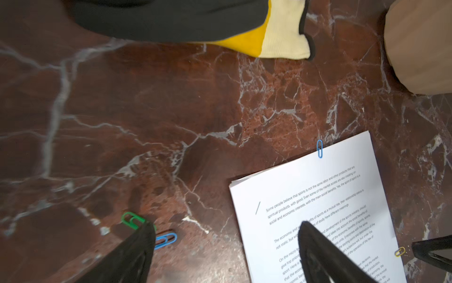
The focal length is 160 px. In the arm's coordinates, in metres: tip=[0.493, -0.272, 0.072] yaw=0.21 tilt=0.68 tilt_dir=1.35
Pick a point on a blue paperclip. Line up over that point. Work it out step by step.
Blue paperclip: pixel (319, 151)
Going straight down, the gripper lands at: (206, 207)
Gap right in the image: about 0.137 m
Gap up in the image: about 0.051 m
Image right, in the arm's axes = (cos(yaw), sin(yaw)) = (cos(0.21), sin(0.21)) = (0.978, 0.208)
Image up, in the arm's axes = (-sin(yaw), cos(yaw)) = (-0.208, 0.978)
Move = gap right * image right + gap up * image up = 0.137 * (0.978, 0.208) + 0.051 * (-0.208, 0.978) = (0.123, 0.078) m
New position = tip + move = (0.493, -0.272) + (0.123, 0.078) = (0.616, -0.194) m
Distance to move = sqrt(0.123^2 + 0.078^2) = 0.146 m
Lined up already (within 0.02 m)? 0.146 >= 0.02, so no
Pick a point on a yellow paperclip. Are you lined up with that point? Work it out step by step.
Yellow paperclip: pixel (399, 252)
Going straight down, the gripper lands at: (206, 207)
Gap right in the image: about 0.274 m
Gap up in the image: about -0.079 m
Image right, in the arm's axes = (cos(yaw), sin(yaw)) = (cos(0.21), sin(0.21)) = (0.978, 0.208)
Image up, in the arm's axes = (-sin(yaw), cos(yaw)) = (-0.208, 0.978)
Move = gap right * image right + gap up * image up = 0.274 * (0.978, 0.208) + (-0.079) * (-0.208, 0.978) = (0.284, -0.020) m
New position = tip + move = (0.493, -0.272) + (0.284, -0.020) = (0.777, -0.292) m
Distance to move = sqrt(0.284^2 + (-0.020)^2) = 0.285 m
Lined up (within 0.02 m)? 0.285 >= 0.02, so no
